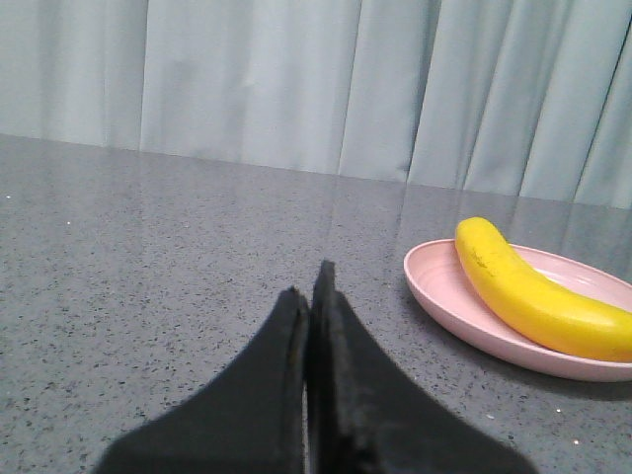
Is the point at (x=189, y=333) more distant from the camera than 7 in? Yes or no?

Yes

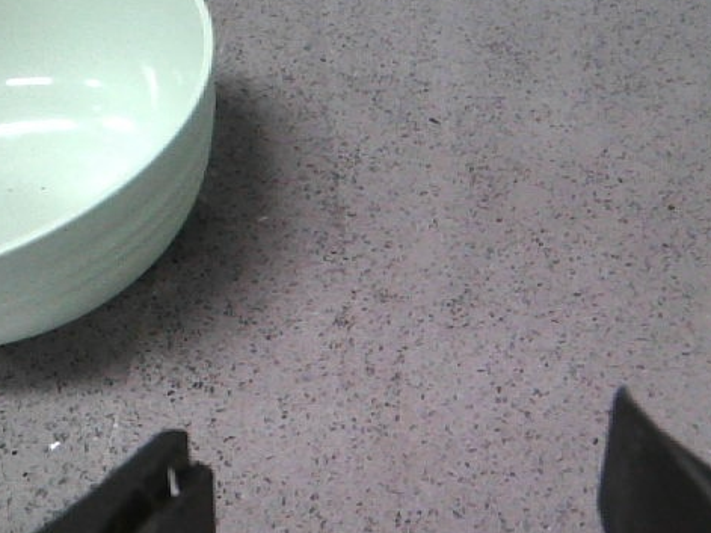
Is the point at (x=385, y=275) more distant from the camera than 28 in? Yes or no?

No

